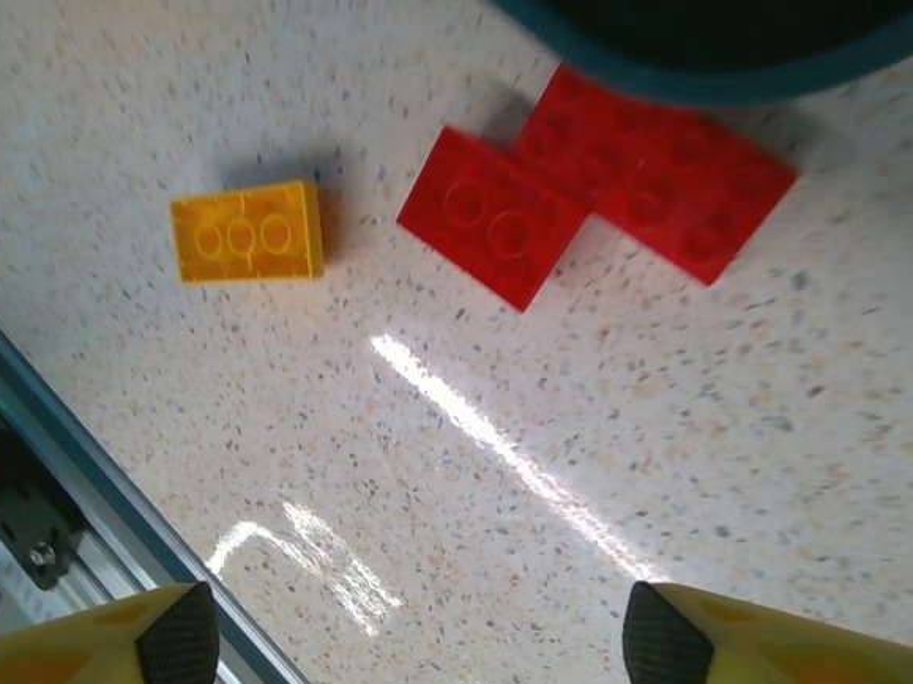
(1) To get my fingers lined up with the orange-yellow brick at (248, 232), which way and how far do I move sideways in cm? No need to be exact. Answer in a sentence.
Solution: I need to move sideways to line up with the orange-yellow brick at (248, 232), and the move is 6 cm to the left.
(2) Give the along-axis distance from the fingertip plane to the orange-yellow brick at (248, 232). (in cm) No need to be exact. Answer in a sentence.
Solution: The fingertips would come level with the orange-yellow brick at (248, 232) after a forward move of 15 cm.
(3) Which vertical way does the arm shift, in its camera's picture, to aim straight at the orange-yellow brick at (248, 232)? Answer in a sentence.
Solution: In image space, the end effector points at the orange-yellow brick at (248, 232) after moving up.
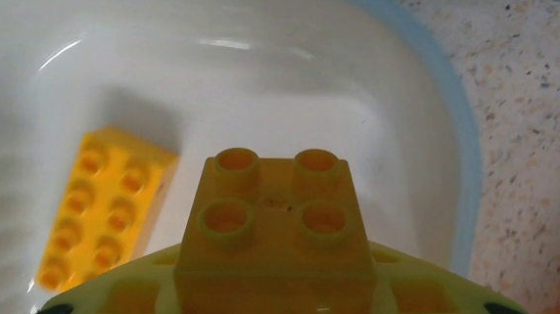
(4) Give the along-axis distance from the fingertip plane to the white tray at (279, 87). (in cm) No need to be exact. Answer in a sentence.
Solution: The fingertips would come level with the white tray at (279, 87) after a forward move of 7 cm.
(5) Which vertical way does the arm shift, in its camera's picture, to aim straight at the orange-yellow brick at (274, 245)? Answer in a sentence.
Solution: In image space, the end effector points at the orange-yellow brick at (274, 245) after moving up.
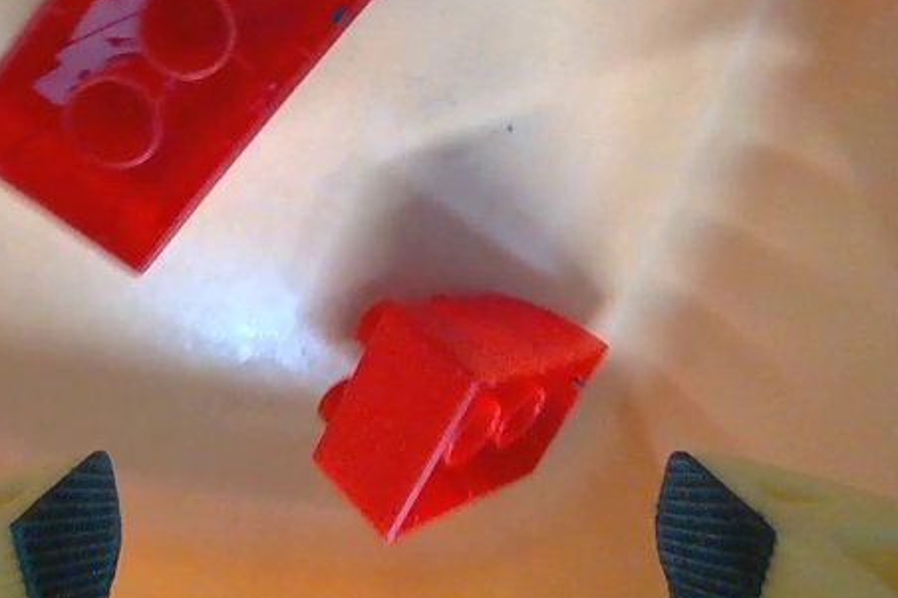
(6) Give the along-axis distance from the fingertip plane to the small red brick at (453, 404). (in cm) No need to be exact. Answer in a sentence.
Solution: The fingertips would come level with the small red brick at (453, 404) after a forward move of 2 cm.
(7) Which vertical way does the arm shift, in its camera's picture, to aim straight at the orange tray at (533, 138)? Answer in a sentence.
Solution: In image space, the end effector points at the orange tray at (533, 138) after moving up.
